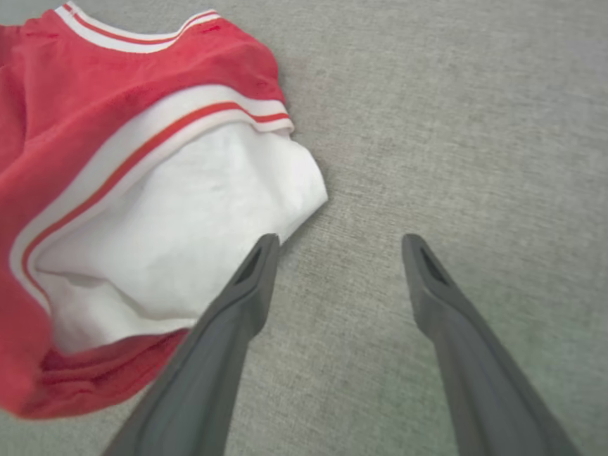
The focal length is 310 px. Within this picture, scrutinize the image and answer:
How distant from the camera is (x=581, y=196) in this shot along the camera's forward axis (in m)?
0.111

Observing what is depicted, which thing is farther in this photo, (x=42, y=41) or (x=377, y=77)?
(x=42, y=41)

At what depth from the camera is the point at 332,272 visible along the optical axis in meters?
0.132

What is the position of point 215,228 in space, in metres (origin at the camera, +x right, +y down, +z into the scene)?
(-0.033, 0.000, 0.121)

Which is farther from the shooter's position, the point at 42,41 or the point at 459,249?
the point at 42,41

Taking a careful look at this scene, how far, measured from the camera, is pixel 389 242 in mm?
128

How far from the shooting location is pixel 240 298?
0.271ft

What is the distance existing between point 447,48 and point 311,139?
0.085m

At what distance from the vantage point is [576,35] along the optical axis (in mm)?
133

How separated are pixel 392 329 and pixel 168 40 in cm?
21.0

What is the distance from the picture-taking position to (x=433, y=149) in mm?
134

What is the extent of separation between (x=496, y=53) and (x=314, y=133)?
3.88 inches

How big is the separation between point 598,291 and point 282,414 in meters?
0.130

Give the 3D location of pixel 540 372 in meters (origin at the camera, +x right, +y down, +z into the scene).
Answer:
(0.085, 0.052, 0.101)

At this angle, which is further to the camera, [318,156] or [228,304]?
[318,156]

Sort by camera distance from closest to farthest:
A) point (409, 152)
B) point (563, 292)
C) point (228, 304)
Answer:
point (228, 304) < point (563, 292) < point (409, 152)

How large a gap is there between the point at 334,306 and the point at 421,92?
0.360ft

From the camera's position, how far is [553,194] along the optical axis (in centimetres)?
11.4

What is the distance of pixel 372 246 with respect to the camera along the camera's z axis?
0.130 meters

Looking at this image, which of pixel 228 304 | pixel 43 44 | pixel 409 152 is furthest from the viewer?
pixel 43 44

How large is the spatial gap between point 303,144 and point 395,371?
0.360 feet

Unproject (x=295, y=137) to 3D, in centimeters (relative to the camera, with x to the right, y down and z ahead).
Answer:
(-0.4, -4.6, 15.6)

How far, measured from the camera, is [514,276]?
111 mm
